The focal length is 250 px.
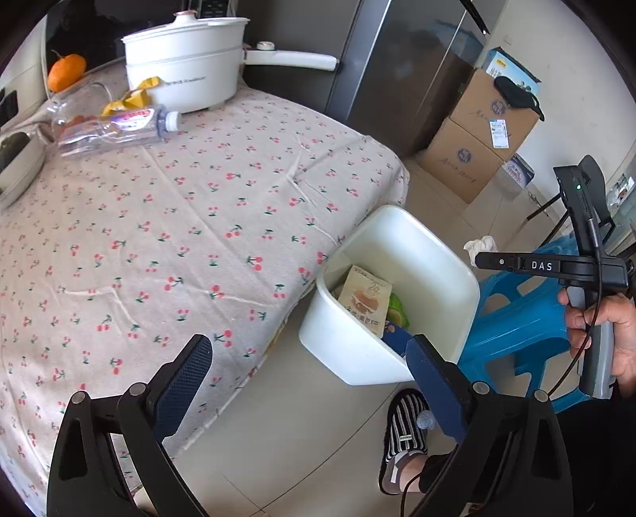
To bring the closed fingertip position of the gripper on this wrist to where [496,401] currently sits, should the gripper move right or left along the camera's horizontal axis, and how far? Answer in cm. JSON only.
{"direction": "right", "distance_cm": 6.0}

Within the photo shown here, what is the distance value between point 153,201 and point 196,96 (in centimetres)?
22.7

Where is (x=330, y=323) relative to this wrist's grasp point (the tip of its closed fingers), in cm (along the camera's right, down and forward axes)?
(2.3, 2.9, 15.1)

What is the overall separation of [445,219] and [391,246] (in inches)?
25.96

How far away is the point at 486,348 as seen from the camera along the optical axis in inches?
14.87

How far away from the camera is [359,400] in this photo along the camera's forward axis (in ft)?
1.467

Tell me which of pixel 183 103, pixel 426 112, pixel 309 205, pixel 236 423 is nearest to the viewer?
pixel 309 205

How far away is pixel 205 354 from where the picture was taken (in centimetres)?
9.9

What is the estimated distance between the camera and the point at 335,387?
17.71 inches

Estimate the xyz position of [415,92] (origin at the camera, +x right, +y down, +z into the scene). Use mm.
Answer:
(332, -564, 579)

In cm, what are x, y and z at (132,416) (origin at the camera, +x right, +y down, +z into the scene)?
(-5.4, 4.4, 4.8)

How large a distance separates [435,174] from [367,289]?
37.91 inches

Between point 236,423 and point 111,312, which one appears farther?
point 236,423

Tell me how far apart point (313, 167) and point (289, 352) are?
343 mm

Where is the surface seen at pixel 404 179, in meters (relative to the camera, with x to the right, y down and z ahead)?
(0.160, -0.153, 0.383)

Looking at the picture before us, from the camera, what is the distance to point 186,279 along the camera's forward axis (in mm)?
195

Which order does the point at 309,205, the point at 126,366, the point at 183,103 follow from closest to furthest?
the point at 126,366
the point at 309,205
the point at 183,103

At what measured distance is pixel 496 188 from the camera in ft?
4.444

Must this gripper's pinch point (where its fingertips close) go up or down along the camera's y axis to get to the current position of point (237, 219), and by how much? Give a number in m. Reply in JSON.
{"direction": "up", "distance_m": 0.085}

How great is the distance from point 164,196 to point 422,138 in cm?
110.4

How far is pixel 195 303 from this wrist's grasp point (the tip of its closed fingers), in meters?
0.111

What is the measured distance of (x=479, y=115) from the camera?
0.700 meters

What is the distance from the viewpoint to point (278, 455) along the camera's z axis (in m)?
0.362

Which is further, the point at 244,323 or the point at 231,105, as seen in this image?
the point at 231,105

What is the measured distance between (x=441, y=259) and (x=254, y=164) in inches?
12.87

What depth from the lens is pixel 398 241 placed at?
1.336 ft

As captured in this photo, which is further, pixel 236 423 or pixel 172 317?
pixel 236 423
